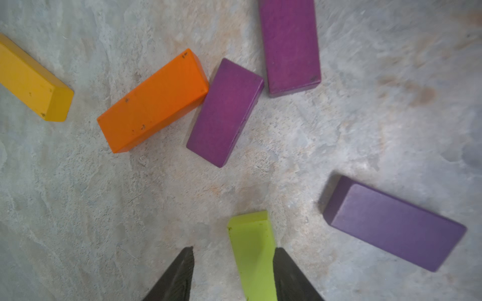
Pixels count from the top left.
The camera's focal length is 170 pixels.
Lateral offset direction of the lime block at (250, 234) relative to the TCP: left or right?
right
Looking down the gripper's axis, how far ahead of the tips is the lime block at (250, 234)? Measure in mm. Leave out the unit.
16
